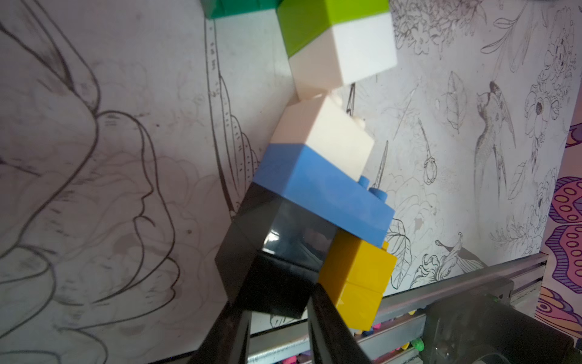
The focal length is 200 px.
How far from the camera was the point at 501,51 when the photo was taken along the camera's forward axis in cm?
19.8

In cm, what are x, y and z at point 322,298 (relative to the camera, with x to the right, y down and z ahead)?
(1.6, 4.4, 8.0)

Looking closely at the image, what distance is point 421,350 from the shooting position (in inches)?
7.66

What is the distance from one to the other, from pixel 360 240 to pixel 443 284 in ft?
0.619

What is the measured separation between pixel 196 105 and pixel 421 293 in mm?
232

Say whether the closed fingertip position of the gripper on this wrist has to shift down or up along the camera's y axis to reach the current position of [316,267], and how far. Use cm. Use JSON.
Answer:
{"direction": "up", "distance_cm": 1.9}

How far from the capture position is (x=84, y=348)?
7.7 cm

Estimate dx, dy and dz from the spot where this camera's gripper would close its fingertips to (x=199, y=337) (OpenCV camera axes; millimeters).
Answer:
(-40, 21, 2)

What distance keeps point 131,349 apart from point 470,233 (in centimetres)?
30.2

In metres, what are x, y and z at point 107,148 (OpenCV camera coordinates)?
(-0.062, -0.010, 0.072)

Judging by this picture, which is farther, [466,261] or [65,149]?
[466,261]

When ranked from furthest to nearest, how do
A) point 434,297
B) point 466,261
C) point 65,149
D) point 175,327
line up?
point 466,261
point 434,297
point 175,327
point 65,149

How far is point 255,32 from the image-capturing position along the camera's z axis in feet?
0.295

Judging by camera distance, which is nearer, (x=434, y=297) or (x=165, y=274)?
(x=165, y=274)

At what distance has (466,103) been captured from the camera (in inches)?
7.12

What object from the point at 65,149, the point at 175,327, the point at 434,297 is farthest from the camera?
the point at 434,297

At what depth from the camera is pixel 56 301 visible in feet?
0.235

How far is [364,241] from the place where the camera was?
0.302 feet

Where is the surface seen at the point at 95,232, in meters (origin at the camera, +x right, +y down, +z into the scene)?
(-0.068, 0.018, 0.074)

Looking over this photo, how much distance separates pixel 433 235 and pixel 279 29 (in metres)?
0.203

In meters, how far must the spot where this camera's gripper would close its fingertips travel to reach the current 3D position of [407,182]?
0.124

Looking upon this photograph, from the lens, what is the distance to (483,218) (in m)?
0.233

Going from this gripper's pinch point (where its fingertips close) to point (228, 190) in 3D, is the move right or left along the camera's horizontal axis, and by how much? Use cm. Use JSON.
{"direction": "left", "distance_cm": 2.5}

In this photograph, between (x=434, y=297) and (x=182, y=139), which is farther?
(x=434, y=297)

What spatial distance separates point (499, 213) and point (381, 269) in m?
0.272

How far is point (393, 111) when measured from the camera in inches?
5.43
